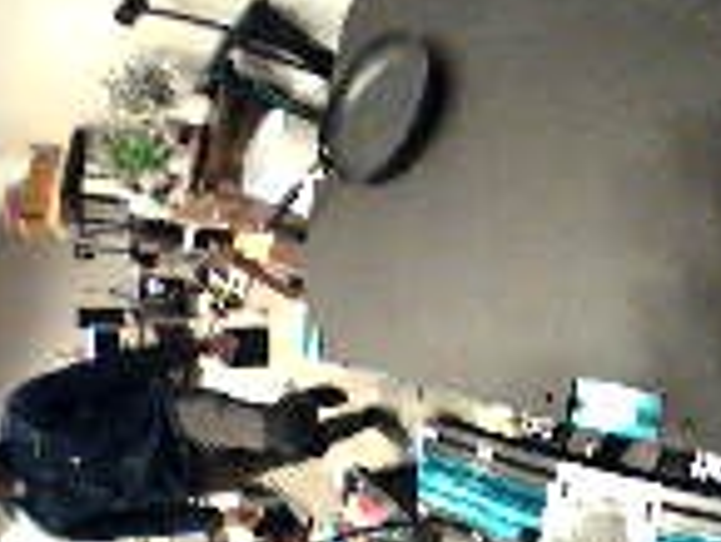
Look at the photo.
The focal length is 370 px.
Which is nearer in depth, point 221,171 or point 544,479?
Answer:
point 544,479
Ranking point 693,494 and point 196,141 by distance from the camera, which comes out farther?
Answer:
point 196,141
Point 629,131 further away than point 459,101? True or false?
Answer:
False
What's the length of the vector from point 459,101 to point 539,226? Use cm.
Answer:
24.3
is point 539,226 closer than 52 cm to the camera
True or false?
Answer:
True
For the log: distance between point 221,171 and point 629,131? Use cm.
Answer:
135.1
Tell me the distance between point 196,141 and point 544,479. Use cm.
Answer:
151.1
